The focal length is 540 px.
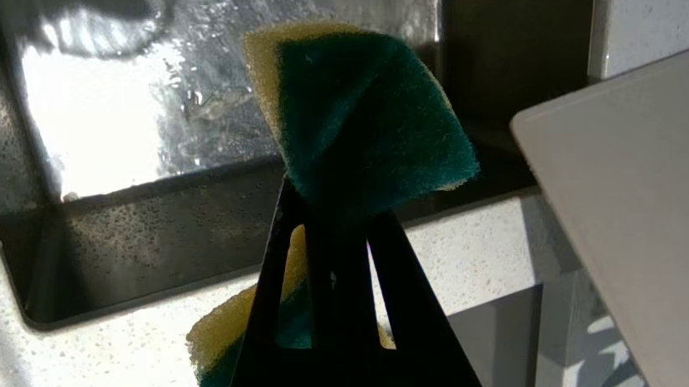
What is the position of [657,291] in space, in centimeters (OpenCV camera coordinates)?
(23.1, 7.3, 42.8)

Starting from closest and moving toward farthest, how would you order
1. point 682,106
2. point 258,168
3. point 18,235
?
1. point 18,235
2. point 682,106
3. point 258,168

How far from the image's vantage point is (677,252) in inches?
17.49

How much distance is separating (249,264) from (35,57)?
285 mm

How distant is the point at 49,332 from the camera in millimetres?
346

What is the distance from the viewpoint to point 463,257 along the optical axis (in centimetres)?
49.6

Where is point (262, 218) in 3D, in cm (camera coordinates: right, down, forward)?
(-7.8, 2.4, 49.1)

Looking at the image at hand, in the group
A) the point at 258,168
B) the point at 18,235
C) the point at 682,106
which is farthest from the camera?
the point at 258,168

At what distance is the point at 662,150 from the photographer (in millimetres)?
471

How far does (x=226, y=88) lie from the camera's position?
0.568 m

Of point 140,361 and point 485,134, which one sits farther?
point 485,134

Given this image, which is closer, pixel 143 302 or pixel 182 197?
pixel 143 302

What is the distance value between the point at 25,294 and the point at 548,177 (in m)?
0.397

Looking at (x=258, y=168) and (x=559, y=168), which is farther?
(x=258, y=168)

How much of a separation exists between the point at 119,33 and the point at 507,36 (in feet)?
1.295

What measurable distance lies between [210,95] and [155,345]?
281 millimetres

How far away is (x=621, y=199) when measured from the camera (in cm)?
44.4

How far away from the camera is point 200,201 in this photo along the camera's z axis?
0.536 meters

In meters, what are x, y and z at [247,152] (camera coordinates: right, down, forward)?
(-0.111, -0.046, 0.597)

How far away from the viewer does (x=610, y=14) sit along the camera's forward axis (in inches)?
18.59

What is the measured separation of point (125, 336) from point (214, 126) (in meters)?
0.268

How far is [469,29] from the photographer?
0.631m

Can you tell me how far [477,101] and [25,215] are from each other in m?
0.492
